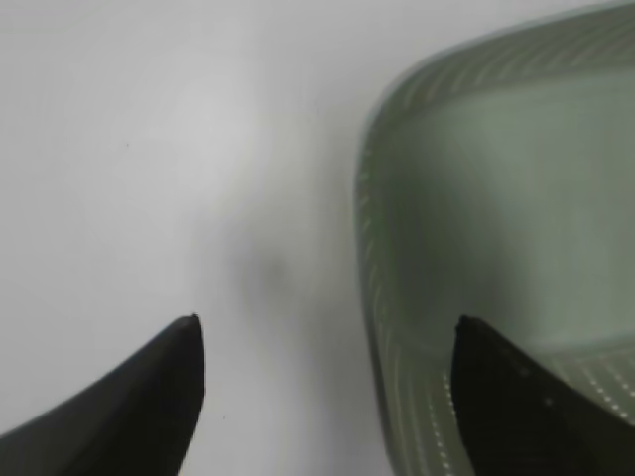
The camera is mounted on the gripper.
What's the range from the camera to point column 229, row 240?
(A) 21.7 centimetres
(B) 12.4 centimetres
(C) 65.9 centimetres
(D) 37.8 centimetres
A

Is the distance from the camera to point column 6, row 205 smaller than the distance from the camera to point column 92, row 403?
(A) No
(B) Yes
A

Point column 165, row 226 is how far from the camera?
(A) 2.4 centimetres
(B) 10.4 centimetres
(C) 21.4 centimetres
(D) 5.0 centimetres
C

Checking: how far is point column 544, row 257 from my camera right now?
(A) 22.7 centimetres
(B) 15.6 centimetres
A

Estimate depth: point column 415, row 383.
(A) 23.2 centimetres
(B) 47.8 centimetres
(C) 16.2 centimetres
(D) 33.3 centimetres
A

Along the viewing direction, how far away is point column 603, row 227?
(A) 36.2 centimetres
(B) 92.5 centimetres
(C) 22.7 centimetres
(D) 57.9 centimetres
C

